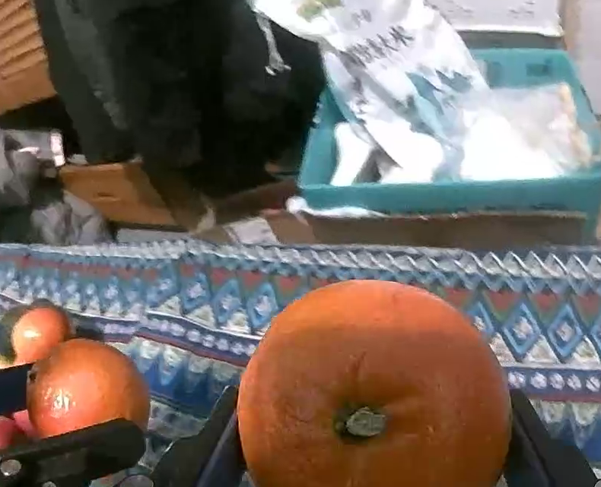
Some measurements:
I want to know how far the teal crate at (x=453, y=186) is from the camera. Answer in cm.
The camera is 46.9 centimetres from the teal crate at (x=453, y=186).
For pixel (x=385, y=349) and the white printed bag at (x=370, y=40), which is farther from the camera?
The white printed bag at (x=370, y=40).
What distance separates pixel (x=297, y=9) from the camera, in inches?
Roughly 18.8 inches from the viewpoint.
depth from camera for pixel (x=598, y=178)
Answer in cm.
41.2 centimetres, roughly.
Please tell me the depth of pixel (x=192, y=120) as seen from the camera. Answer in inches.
Depth: 26.2 inches.
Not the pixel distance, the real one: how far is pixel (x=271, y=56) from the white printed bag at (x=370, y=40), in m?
~0.117 metres
